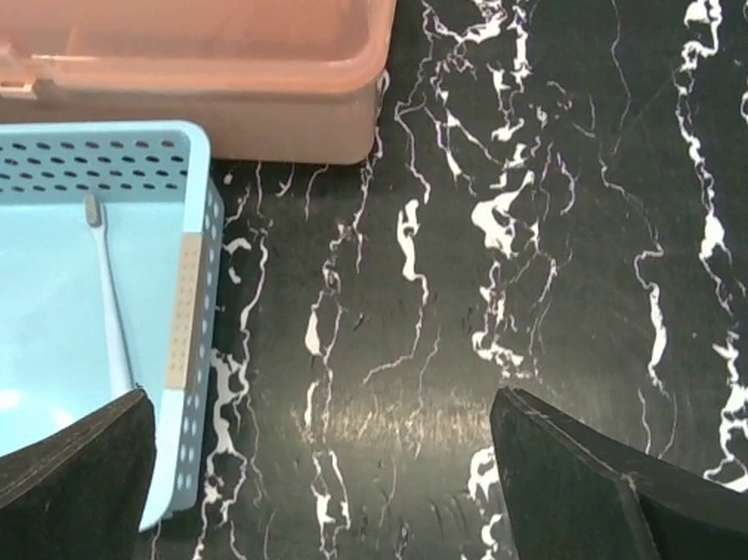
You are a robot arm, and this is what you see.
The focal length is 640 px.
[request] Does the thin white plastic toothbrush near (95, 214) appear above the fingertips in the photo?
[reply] yes
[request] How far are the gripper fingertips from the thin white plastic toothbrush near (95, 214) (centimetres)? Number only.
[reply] 31.0
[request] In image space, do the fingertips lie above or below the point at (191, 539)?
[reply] above
